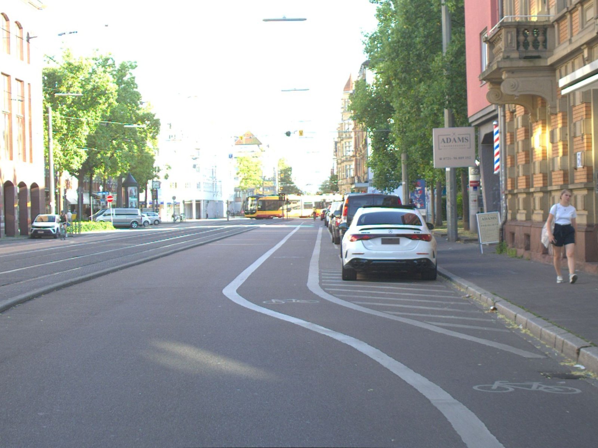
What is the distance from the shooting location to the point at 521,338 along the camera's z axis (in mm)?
15659

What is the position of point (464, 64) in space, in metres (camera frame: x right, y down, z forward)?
(6.23, -5.96, 48.25)

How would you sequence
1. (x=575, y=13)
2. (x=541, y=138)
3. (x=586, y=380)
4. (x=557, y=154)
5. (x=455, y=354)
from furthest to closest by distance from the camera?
1. (x=541, y=138)
2. (x=557, y=154)
3. (x=575, y=13)
4. (x=455, y=354)
5. (x=586, y=380)

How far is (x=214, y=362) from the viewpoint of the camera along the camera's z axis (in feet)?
42.4

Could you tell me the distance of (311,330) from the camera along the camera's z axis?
53.4 ft

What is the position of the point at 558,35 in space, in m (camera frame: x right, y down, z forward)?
(5.58, -4.03, 27.66)

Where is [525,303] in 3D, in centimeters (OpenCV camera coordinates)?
(334, 117, 1894)

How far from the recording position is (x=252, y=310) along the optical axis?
19.1 meters

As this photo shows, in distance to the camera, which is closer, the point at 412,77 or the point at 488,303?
the point at 488,303

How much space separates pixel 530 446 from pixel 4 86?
73.4 m

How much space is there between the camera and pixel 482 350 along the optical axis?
14.3 meters

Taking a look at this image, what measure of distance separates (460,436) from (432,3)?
1630 inches

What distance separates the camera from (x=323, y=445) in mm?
8386

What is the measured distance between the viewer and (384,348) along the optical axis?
14226 millimetres

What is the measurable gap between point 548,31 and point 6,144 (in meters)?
55.9

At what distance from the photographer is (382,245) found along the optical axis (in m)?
24.7

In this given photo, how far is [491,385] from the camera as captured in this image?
11520mm

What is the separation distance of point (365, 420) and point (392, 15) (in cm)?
6331

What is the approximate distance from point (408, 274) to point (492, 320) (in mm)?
7728

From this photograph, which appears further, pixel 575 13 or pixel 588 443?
pixel 575 13

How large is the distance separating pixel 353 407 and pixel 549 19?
19.1 metres

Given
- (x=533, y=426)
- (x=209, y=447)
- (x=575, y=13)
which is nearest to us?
(x=209, y=447)

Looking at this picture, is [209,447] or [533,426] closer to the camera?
[209,447]
